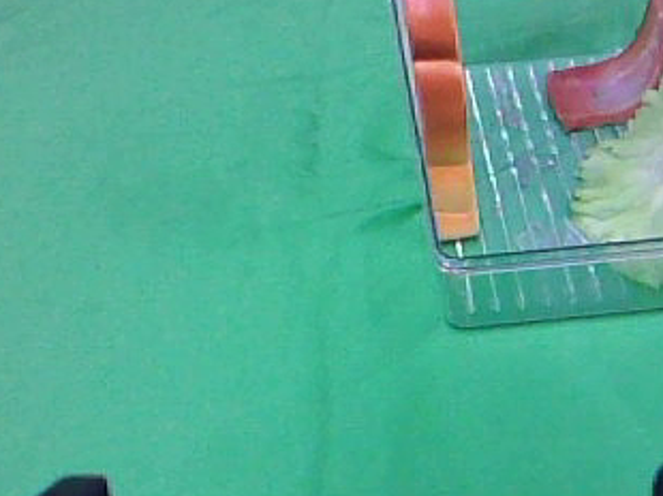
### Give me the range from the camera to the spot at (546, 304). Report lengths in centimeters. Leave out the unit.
43.0

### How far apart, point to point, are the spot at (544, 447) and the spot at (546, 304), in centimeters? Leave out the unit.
6.2

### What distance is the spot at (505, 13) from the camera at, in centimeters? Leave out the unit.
53.8

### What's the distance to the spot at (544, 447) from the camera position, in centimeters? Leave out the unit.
40.0

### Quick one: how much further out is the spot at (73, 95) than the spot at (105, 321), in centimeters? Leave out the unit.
10.2

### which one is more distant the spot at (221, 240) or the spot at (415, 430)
spot at (221, 240)

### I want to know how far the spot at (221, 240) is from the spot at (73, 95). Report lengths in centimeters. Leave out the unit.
13.5

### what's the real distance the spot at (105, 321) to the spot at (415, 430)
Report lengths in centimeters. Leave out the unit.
14.3

